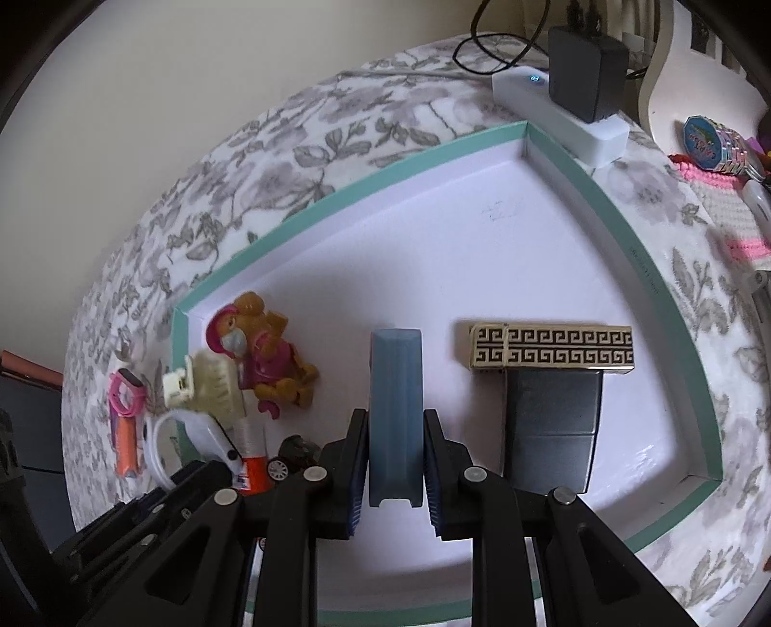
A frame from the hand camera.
Query: If one sentence says the cream hair clip is not left of centre and another says the cream hair clip is not right of centre, which sentence is correct, the first or the second?
Result: The second
Query: Should the camera swing right or left to carry the cream hair clip away from the centre of the view?
Result: Right
